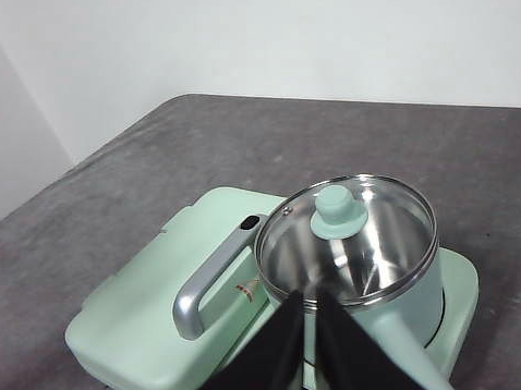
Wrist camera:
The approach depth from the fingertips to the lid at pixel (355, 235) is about 0.26 m.
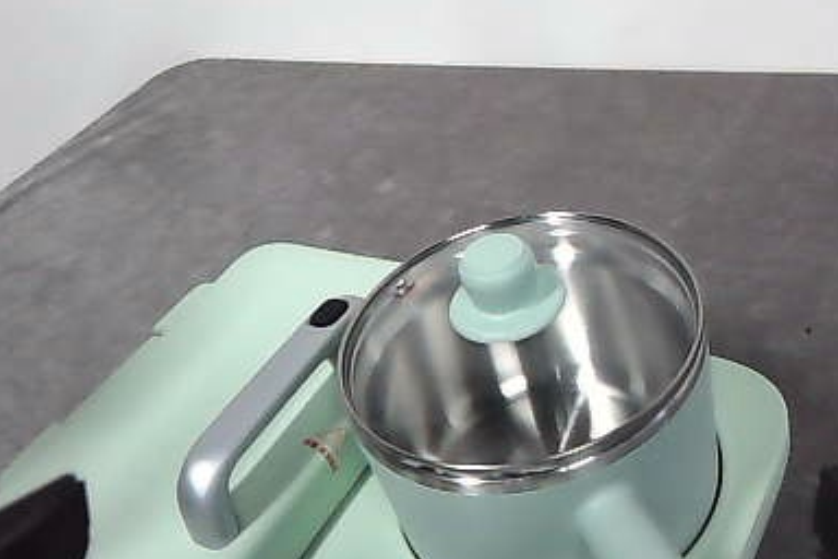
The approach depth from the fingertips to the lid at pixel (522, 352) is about 0.26 m.
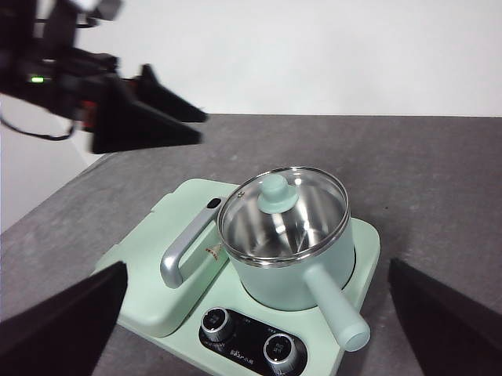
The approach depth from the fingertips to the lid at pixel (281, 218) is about 0.26 m.
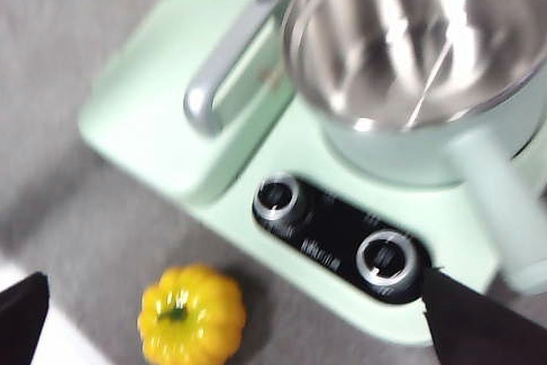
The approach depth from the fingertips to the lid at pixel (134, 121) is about 0.31 m.
